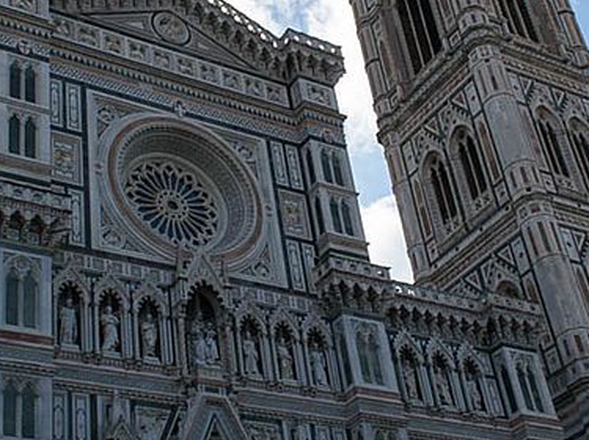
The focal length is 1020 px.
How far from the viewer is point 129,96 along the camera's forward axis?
1090 inches

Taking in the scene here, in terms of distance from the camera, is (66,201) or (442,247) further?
(442,247)

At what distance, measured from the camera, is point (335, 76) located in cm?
3255

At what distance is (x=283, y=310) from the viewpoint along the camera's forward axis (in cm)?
2588

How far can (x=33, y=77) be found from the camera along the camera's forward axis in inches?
1010

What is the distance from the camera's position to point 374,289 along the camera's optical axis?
27191 mm

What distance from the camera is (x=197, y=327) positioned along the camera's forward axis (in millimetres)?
24194

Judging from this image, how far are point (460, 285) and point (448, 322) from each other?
8.19m

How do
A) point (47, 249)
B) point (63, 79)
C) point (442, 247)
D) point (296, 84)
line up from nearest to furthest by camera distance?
1. point (47, 249)
2. point (63, 79)
3. point (296, 84)
4. point (442, 247)

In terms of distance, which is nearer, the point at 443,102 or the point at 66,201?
the point at 66,201

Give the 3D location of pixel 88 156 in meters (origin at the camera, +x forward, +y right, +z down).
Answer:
(25.65, -5.19, -1.60)

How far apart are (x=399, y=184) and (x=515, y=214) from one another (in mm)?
7414

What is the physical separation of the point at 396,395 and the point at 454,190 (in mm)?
14613

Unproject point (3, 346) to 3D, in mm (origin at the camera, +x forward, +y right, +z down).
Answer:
(20471, -5859, 2547)

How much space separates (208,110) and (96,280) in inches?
300

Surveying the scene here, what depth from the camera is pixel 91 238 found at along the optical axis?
2421 cm

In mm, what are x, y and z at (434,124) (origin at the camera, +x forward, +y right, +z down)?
(40511, 5493, -3745)

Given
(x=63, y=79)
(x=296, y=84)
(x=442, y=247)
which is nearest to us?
(x=63, y=79)

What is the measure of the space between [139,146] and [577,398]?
15.0m

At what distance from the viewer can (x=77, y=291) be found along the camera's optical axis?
22875mm

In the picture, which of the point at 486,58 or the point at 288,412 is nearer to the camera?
the point at 288,412

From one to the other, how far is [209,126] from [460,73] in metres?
14.2

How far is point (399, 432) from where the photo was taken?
2507cm
